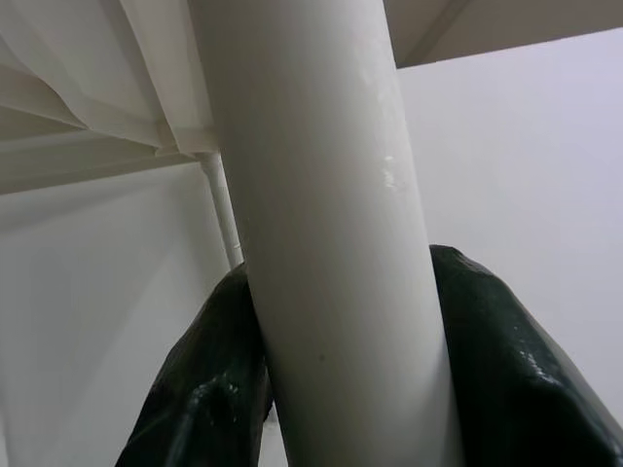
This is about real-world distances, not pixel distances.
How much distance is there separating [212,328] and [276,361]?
1.2cm

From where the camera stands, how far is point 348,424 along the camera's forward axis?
6.2 centimetres

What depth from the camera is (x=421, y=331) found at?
6.2cm

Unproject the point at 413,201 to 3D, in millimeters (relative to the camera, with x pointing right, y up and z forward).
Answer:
(17, 4, 66)

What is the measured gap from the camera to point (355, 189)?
0.061m

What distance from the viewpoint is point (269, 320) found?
65 mm

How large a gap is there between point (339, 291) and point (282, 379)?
0.061 feet

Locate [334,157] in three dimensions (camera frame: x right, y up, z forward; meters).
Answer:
(0.003, 0.011, 0.060)

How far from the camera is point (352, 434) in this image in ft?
0.203

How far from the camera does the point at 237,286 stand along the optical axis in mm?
72

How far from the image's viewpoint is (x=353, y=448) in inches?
2.43

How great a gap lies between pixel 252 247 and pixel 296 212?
0.011 metres

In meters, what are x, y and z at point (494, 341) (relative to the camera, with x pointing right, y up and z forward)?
(0.027, -0.017, 0.058)

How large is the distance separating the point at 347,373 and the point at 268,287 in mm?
18

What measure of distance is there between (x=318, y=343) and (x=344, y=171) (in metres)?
0.027

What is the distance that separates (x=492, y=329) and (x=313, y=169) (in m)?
0.036

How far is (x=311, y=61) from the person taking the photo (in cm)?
6.0

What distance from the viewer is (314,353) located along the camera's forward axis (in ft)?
0.205
